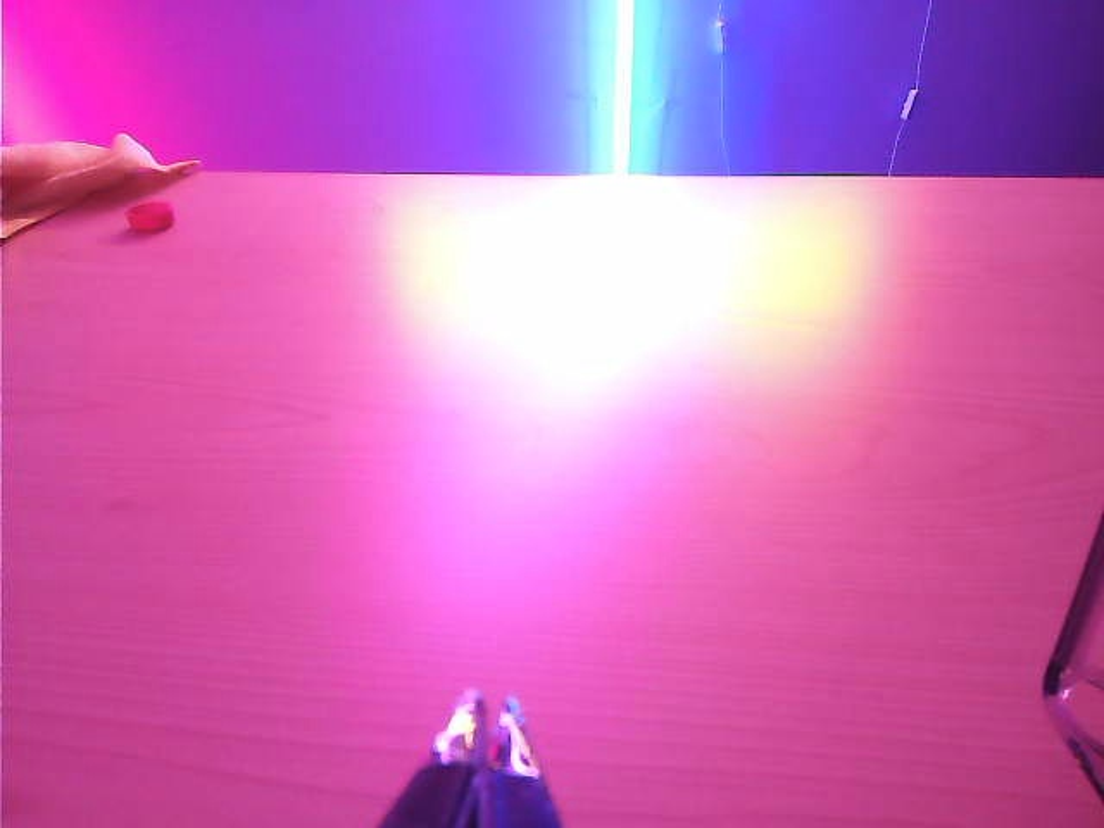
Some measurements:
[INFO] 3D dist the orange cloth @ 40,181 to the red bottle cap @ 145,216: 104 mm.
